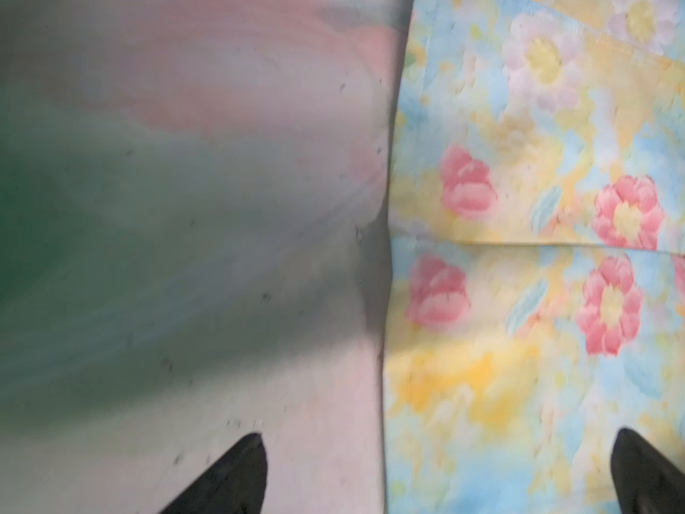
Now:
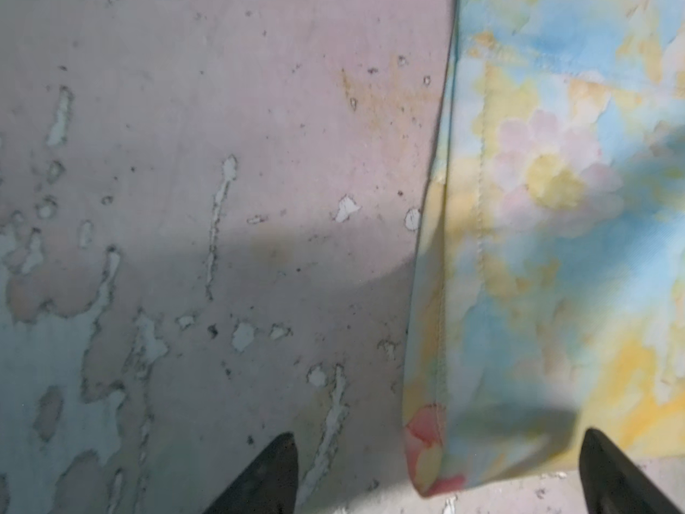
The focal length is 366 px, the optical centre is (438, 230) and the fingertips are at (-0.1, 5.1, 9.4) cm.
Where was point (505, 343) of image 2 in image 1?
out of view
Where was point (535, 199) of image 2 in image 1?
out of view
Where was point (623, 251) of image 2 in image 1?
out of view
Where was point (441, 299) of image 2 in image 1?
out of view
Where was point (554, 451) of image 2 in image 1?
out of view
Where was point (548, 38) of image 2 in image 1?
[468, 500]
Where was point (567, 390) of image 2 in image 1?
out of view
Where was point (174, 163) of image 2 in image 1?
out of view
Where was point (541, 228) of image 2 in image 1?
out of view
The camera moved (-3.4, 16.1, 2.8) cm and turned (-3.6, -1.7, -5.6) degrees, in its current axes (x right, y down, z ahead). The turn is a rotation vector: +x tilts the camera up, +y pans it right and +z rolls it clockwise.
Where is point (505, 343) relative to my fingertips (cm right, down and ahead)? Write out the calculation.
In image 1: out of view, so can't triangulate
Depth ≈ 11.5 cm
Right of the camera ≈ 2.1 cm
Down from the camera ≈ 3.3 cm
From the fingertips = (right, down, depth) - fingertips = (2.1, 3.3, 11.5) - (-0.1, 5.1, 9.4) = (2.2, -1.8, 2.1) cm
If I closed now, would that point be between the fingertips? no
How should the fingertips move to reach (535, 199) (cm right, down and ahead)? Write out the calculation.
In image 1: out of view, so can't triangulate
Depth ≈ 12.9 cm
Right of the camera = (x - centre x) × depth / focal length = (535 - 438) × 12.9 / 366 = 3.4 cm
Down from the camera = (y - centre y) × depth / focal length = (199 - 230) × 12.9 / 366 = -1.1 cm
From the fingertips = (right, down, depth) - fingertips = (3.4, -1.1, 12.9) - (-0.1, 5.1, 9.4) = (3.5, -6.2, 3.5) cm
If I closed now, would that point be between the fingertips? no
